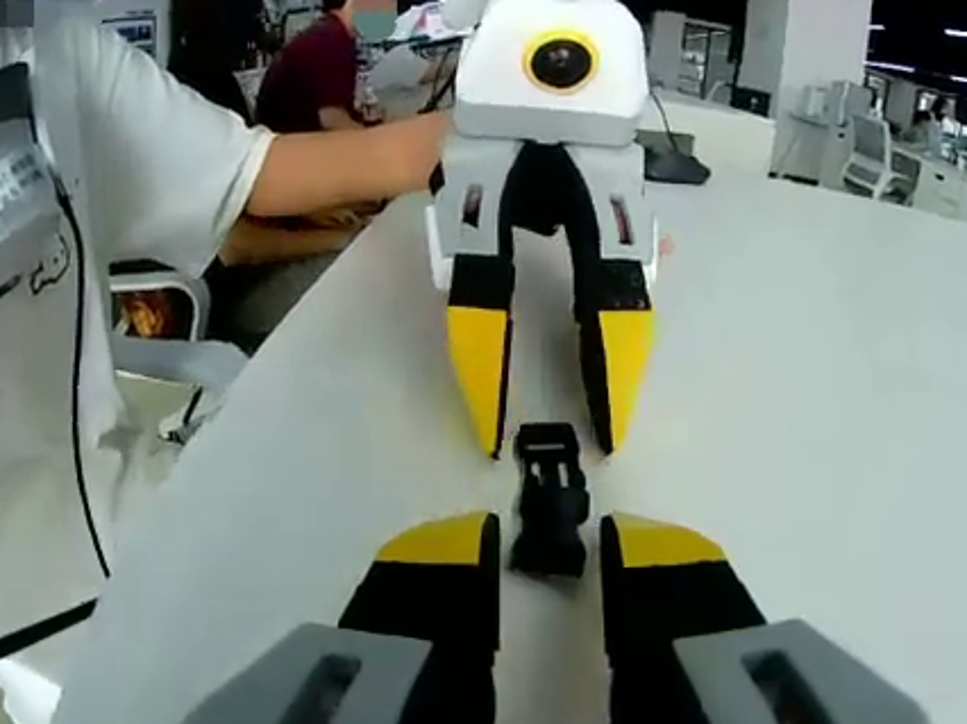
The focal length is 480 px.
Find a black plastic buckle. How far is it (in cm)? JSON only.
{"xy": [548, 550], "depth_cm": 11.9}
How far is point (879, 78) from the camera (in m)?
4.22
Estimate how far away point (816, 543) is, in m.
0.13
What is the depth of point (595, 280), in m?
0.17
